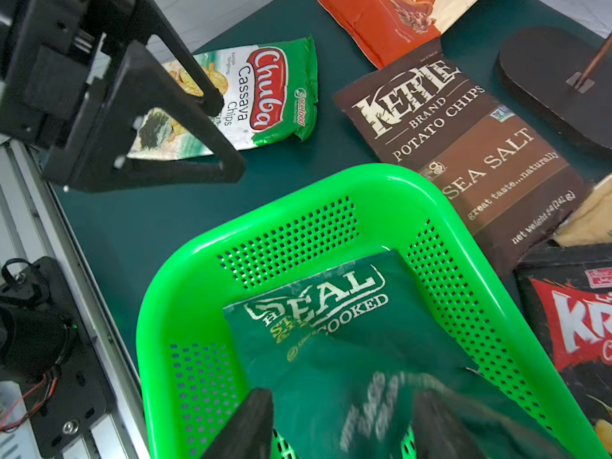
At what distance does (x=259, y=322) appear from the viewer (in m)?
0.280

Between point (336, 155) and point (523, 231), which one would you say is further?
point (336, 155)

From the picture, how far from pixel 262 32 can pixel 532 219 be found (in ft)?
1.583

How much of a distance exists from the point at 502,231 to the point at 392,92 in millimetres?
220

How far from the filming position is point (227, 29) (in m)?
0.534

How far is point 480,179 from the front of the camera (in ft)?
1.044

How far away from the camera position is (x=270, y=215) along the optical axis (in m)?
0.268

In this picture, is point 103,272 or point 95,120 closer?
point 95,120

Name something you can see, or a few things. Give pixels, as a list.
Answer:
- worktop (169, 218)

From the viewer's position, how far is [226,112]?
441 mm

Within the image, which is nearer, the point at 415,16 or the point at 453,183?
the point at 453,183

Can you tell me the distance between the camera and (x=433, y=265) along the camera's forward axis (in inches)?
10.48

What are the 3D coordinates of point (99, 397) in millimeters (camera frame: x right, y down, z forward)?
(-205, 158, 321)

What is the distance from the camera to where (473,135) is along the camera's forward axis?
345mm

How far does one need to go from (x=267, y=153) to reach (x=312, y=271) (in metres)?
0.175

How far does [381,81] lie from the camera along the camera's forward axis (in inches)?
15.78

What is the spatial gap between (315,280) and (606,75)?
449mm

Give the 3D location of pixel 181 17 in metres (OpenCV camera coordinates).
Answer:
(-0.188, -0.303, 0.488)
